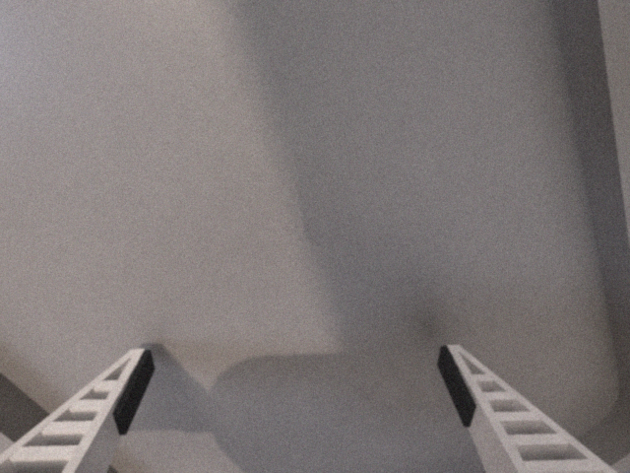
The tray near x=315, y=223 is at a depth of 3.7in.
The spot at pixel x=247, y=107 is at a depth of 3.2in.
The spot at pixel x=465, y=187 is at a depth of 3.7in.
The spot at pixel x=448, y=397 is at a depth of 4.9in.
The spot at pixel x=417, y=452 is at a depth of 5.3in.
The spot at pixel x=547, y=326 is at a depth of 4.5in.
